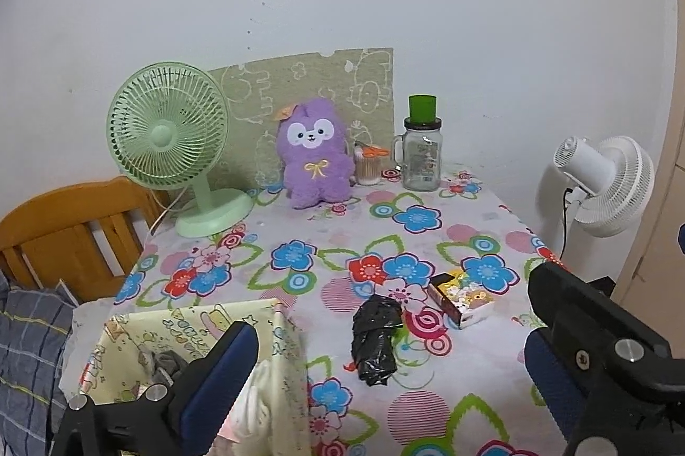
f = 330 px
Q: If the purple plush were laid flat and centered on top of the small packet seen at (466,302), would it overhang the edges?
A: Yes
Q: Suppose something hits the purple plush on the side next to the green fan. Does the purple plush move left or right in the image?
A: Right
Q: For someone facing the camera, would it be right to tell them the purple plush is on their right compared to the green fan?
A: No
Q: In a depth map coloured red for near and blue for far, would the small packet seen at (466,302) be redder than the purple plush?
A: Yes
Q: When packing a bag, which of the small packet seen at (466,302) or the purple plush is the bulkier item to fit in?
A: The purple plush
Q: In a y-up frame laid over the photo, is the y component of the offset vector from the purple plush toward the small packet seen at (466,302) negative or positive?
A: Negative
